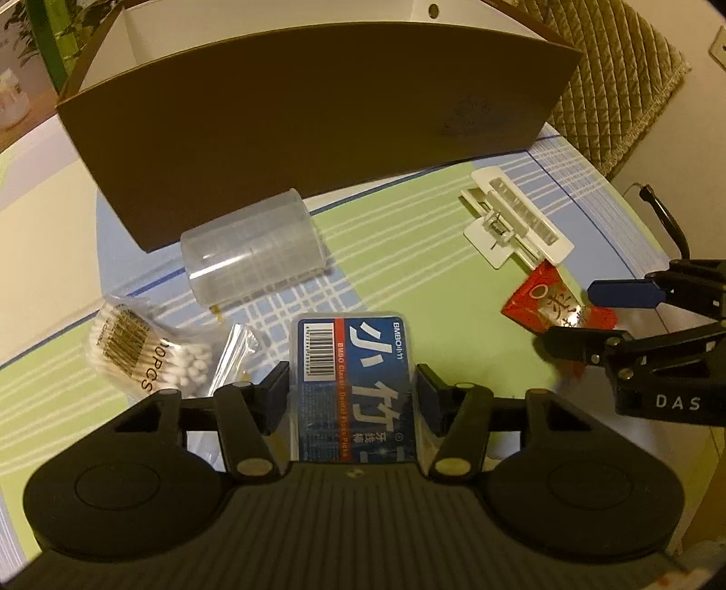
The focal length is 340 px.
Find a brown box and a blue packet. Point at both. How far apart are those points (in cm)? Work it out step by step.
Brown box: pixel (195, 111), depth ≈ 12.4 cm
Blue packet: pixel (354, 404), depth ≈ 12.9 cm
Difference in the image plane ≈ 14.3 cm
Depth difference = 12.9 - 12.4 = 0.5 cm
Straight-line distance = sqrt(difference in the image plane^2 + depth difference^2) = sqrt(14.3^2 + 0.5^2) = 14.3 cm
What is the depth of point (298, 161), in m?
0.183
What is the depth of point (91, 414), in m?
0.140
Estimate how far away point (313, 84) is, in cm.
14.0
